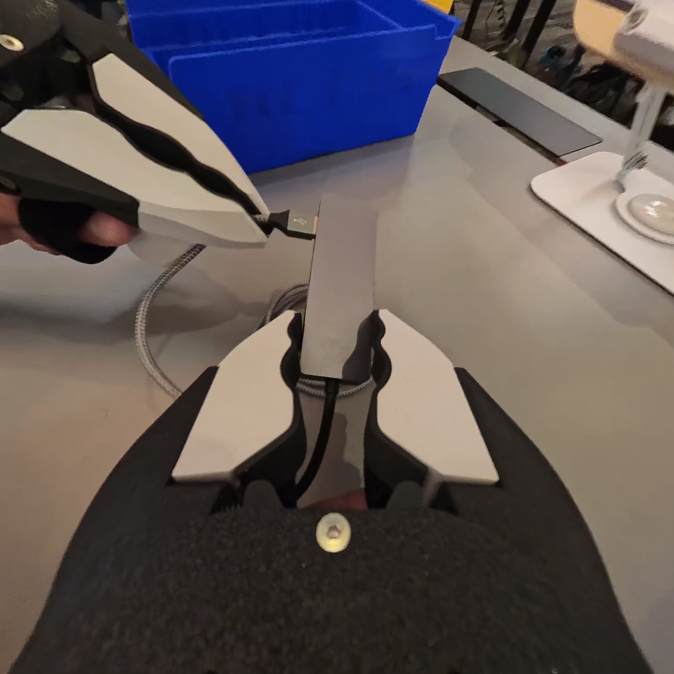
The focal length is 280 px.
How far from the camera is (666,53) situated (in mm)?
191

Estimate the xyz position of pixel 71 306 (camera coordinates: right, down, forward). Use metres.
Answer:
(-0.204, -0.024, 0.218)

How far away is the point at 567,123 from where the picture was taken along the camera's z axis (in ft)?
1.335

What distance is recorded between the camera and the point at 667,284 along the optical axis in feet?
0.843

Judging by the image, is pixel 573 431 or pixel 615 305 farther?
pixel 615 305

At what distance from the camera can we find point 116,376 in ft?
0.634

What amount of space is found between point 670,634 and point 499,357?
0.160 m

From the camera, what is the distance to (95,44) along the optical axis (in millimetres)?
119

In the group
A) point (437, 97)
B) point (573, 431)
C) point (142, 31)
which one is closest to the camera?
point (573, 431)

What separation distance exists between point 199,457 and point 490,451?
6.8 cm

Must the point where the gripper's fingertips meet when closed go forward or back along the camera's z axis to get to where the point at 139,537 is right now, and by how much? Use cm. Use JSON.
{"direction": "back", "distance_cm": 9.2}

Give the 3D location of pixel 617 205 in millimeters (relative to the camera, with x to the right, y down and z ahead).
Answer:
(301, -141, 303)

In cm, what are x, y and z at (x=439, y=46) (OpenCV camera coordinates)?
(10.4, -29.5, 28.7)

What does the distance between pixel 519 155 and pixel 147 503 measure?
483 mm

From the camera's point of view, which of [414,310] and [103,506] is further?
[414,310]

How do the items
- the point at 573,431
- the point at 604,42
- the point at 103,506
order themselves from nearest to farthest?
the point at 103,506
the point at 573,431
the point at 604,42

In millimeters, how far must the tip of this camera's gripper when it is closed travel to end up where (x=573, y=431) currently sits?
184

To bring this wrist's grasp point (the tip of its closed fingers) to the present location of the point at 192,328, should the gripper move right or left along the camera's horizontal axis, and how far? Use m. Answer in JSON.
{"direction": "left", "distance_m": 0.109}

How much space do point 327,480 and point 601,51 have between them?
1.280ft

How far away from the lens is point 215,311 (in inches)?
8.76

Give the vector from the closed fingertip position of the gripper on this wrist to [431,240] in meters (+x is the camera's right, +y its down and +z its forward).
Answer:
(0.093, -0.084, 0.132)

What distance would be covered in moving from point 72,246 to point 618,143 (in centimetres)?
61.1

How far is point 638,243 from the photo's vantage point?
0.283 metres

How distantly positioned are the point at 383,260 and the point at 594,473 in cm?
21.3

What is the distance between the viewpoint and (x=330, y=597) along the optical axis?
0.042m

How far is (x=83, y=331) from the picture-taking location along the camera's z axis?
20.8 centimetres

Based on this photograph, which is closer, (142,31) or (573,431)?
(573,431)
